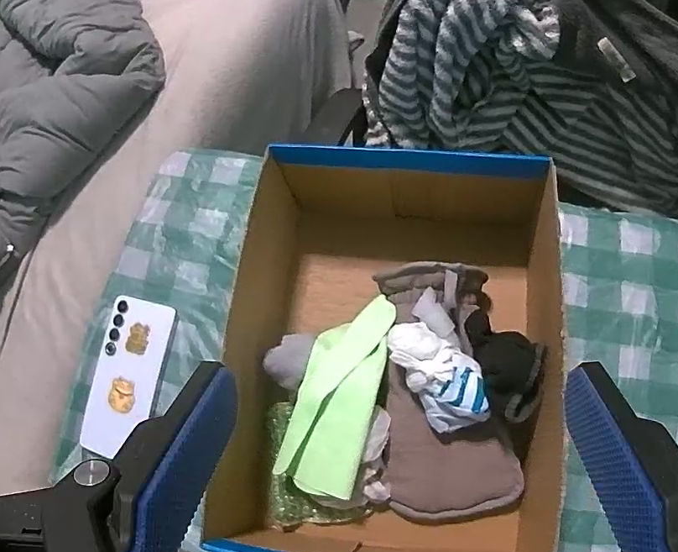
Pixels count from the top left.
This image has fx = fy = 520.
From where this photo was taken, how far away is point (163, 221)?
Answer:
0.521 meters.
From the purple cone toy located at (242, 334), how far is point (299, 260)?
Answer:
No purple cone toy in view.
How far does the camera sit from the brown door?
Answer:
No brown door in view.
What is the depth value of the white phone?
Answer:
0.462 meters.
